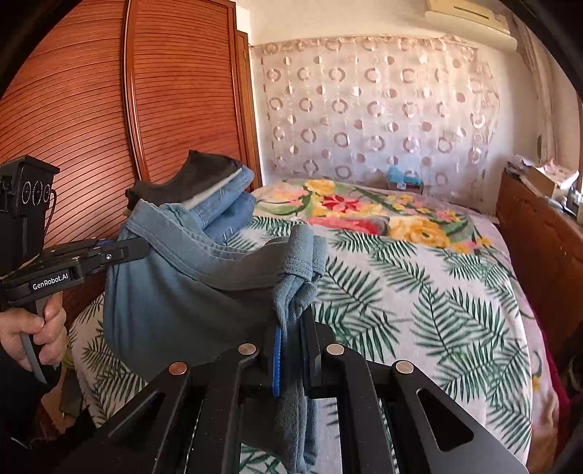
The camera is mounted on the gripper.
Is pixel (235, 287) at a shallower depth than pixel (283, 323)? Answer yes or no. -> No
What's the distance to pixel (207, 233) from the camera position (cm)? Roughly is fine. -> In this image, the depth of pixel (207, 233) is roughly 39 cm.
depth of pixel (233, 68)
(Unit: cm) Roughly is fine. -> Relative to the camera, pixel (233, 68) sits at a depth of 97 cm.
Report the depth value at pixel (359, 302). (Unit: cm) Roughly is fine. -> The distance between the lens and pixel (359, 302) is 28 cm.
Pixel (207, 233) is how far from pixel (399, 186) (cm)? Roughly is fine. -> The distance separating pixel (399, 186) and pixel (207, 233) is roughly 169 cm.
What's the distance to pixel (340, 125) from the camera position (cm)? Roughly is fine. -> The depth of pixel (340, 125) is 176 cm.
